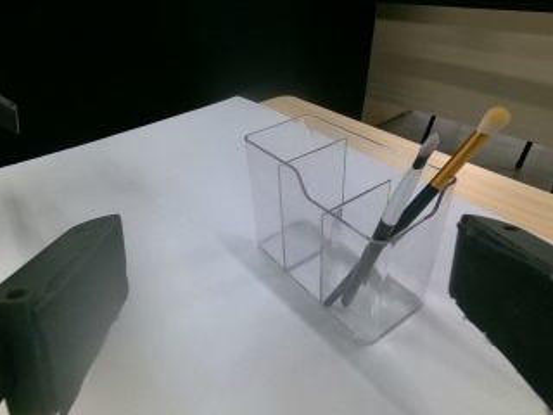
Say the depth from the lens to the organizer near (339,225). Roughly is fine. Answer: About 0.21 meters
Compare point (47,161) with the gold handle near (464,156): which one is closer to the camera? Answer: The gold handle near (464,156)
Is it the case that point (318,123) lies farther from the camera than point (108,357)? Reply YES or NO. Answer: YES
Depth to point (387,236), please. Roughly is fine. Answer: About 0.19 meters
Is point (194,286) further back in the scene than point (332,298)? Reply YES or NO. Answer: YES
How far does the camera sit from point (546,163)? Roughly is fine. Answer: About 1.62 meters
